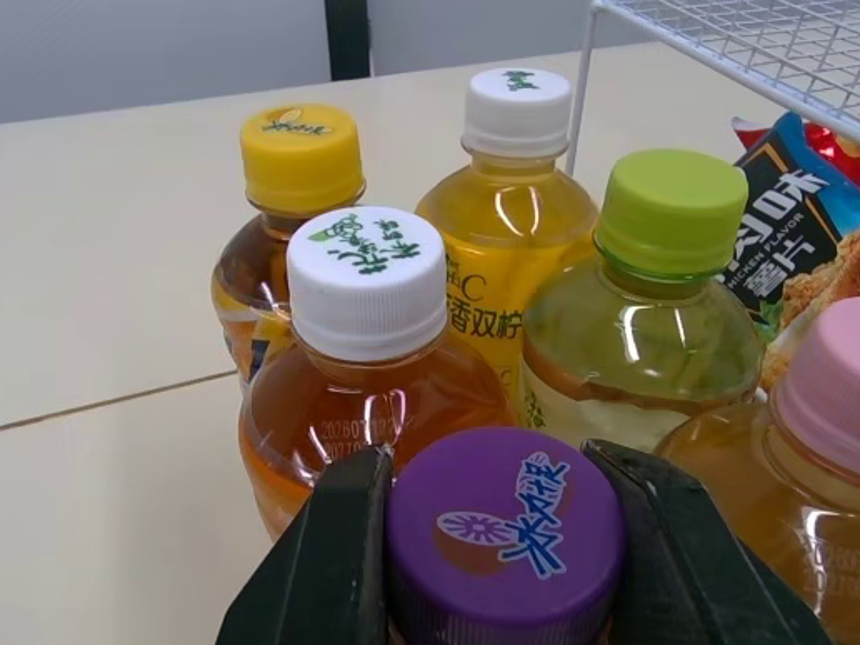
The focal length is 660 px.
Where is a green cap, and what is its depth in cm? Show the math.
Position in the image: (672, 212)
Edge pixels: (606, 196), (737, 229)
Span in the image = √((737 − 606)² + (229 − 196)²) = 135 px
Physical span ≈ 2.8 cm
Depth = focal length × physical span ÷ span in the image = 660 × 2.8 ÷ 135 = 13.7 cm
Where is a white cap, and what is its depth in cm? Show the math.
Position in the image: (365, 265)
Edge pixels: (289, 284), (444, 284)
Span in the image = 444 − 289 = 155 px
Physical span ≈ 2.7 cm
Depth = focal length × physical span ÷ span in the image = 660 × 2.7 ÷ 155 = 11.5 cm
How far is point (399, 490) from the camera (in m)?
0.083
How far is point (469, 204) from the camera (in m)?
0.192
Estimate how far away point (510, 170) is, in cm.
18.5
